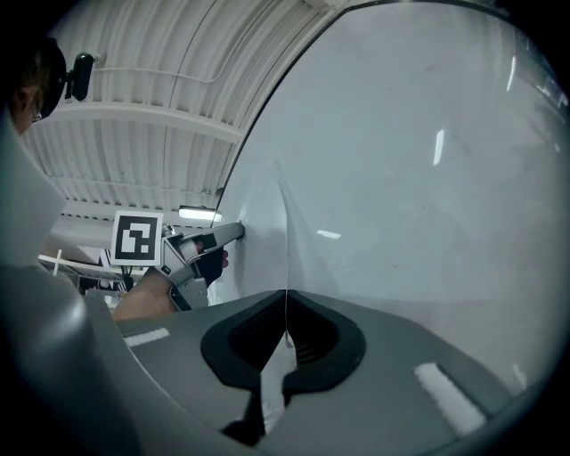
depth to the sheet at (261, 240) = 19 centimetres
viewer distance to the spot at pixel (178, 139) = 104 centimetres
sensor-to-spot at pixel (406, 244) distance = 6 centimetres
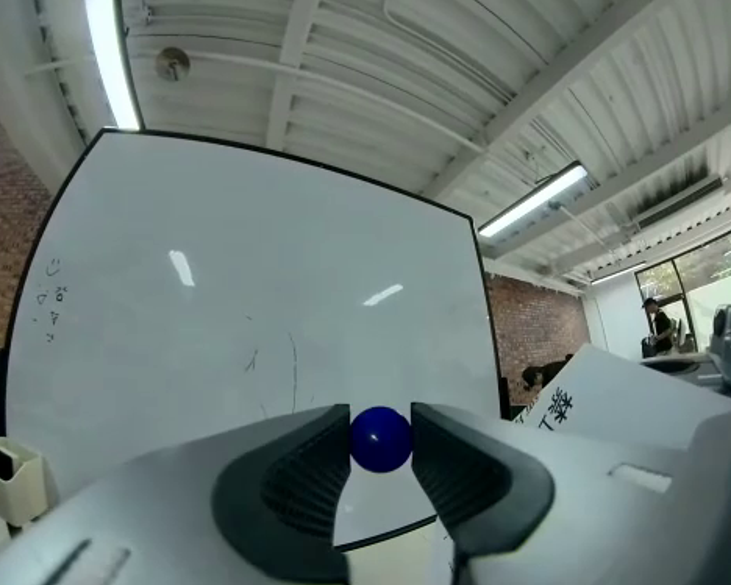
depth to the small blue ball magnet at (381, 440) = 9 centimetres
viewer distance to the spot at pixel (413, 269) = 58 centimetres
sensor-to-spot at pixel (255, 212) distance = 45 centimetres
